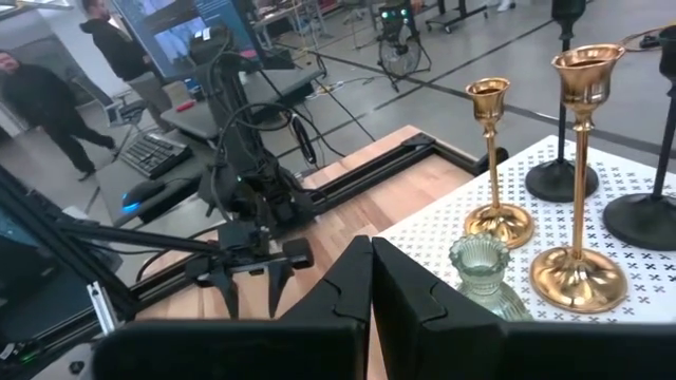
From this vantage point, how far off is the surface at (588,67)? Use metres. 0.183
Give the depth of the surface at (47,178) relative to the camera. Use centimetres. 379.8
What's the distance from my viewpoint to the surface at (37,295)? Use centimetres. 158.3
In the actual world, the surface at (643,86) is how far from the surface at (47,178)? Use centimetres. 548.8
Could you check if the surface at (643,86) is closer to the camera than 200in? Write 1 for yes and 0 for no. 1
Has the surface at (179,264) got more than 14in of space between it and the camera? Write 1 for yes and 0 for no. 1
